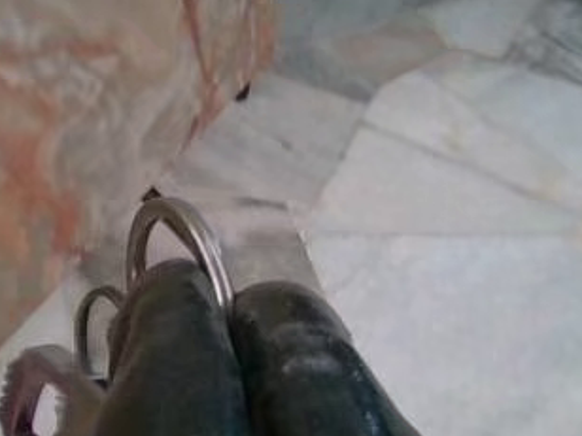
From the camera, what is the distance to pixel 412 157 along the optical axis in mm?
1096

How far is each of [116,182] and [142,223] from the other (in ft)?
1.856

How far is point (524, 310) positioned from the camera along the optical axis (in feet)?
3.075

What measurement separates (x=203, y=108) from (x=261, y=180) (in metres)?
0.297

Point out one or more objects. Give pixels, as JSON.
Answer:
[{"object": "keys", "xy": [82, 357]}]

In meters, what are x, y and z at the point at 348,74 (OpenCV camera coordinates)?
(0.083, -0.220, 1.215)

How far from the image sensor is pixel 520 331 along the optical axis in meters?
0.918

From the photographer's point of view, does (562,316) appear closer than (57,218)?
No

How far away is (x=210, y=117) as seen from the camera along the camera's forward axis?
2.589 ft

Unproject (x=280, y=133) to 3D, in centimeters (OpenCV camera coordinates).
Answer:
(-2.0, -12.2, 112.1)

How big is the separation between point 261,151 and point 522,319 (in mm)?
415

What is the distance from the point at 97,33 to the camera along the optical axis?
588mm

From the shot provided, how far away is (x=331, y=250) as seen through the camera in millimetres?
981

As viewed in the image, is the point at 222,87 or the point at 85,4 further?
the point at 222,87

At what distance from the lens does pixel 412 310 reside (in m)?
0.929

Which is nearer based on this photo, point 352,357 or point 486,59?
point 352,357

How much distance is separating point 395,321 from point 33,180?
19.54 inches

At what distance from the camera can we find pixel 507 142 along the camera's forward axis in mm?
1119
